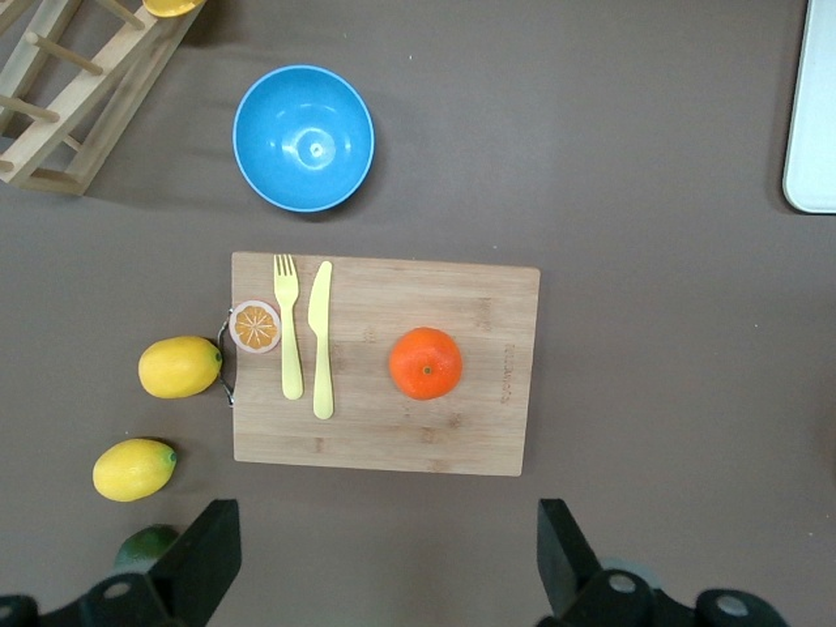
Q1. Holding which one near the lens would still let the robot see more of the scene, the orange near [425, 359] or the wooden cutting board near [468, 431]?
A1. the orange

Q2. If each were laid down on its own shelf, which would need the longer shelf, the orange near [425, 359] or the wooden cutting board near [468, 431]?
A2. the wooden cutting board

